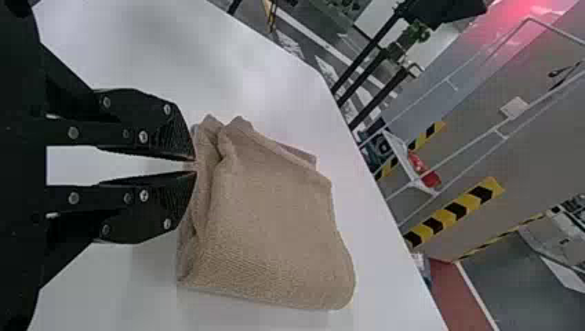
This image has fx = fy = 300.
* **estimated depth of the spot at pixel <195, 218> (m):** 0.25
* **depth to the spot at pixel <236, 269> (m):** 0.24
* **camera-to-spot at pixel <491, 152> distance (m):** 1.91
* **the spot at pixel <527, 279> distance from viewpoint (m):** 3.81
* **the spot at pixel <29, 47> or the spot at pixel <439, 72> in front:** spot at pixel <29, 47>
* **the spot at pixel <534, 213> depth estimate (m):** 2.22
